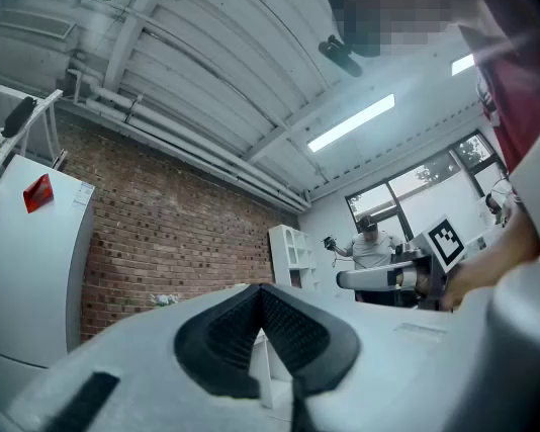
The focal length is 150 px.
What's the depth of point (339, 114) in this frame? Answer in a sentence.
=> Point (339, 114) sits 1.74 meters from the camera.
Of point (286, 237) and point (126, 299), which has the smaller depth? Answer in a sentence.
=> Of point (286, 237) and point (126, 299), the shallower in depth is point (126, 299).
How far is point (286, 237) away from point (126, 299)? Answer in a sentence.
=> The direct distance between point (286, 237) and point (126, 299) works out to 1.98 meters.
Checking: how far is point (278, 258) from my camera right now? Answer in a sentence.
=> The camera is separated from point (278, 258) by 2.13 meters.
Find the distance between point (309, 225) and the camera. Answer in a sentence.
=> In camera coordinates, point (309, 225) has a depth of 3.27 meters.
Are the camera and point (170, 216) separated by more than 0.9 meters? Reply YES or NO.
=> YES
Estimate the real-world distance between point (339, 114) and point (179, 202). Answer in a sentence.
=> The distance from point (339, 114) to point (179, 202) is 2.24 meters.
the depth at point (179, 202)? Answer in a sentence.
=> From the lens, point (179, 202) is about 1.41 meters away.
